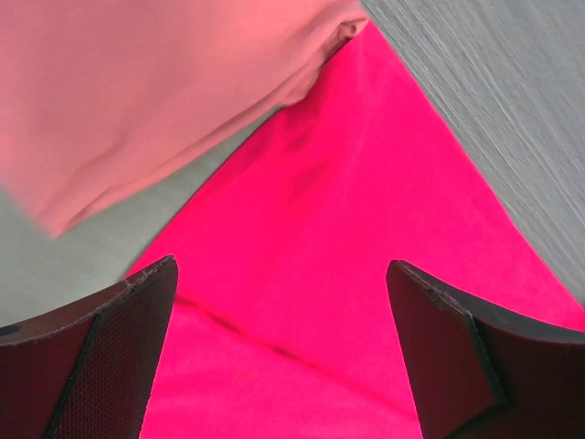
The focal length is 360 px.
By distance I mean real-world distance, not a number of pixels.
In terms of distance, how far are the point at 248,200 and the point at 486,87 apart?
211 millimetres

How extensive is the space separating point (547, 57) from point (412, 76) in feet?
0.437

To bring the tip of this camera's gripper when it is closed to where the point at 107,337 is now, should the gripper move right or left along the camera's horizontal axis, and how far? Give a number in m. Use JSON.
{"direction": "left", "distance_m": 0.043}

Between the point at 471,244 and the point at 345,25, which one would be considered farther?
the point at 471,244

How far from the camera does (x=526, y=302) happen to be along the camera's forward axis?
374mm

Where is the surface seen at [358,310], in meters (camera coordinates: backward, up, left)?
(-0.299, -0.074, -0.054)

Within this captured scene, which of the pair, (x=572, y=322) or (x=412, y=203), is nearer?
(x=412, y=203)

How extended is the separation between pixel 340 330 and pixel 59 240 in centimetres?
21.4

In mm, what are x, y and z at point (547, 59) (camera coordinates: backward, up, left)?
(-296, 135, -212)

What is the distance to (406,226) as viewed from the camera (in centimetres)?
29.3

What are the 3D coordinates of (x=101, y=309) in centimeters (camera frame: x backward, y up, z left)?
(-9.0, -2.2, 4.8)

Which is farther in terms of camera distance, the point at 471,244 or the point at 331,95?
the point at 471,244

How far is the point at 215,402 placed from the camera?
276 mm

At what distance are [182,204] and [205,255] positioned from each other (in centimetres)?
3.8

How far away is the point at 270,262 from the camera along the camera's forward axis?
25.9 cm

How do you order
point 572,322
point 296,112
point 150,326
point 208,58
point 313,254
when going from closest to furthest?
point 150,326 < point 208,58 < point 296,112 < point 313,254 < point 572,322

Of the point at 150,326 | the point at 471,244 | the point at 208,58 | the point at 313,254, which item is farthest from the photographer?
the point at 471,244

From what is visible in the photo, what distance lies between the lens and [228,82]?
0.205 meters

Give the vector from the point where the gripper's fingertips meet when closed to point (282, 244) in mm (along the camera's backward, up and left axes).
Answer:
(-109, 2, 4)

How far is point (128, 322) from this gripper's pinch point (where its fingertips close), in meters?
0.066

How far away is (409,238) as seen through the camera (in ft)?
0.974

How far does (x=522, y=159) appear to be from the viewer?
0.317 m

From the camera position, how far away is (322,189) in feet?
0.844

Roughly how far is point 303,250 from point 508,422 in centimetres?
19.7

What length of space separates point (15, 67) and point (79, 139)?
40mm

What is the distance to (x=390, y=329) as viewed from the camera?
318 millimetres

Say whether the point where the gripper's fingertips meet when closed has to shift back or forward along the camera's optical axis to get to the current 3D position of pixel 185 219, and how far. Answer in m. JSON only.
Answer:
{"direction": "forward", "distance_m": 0.082}
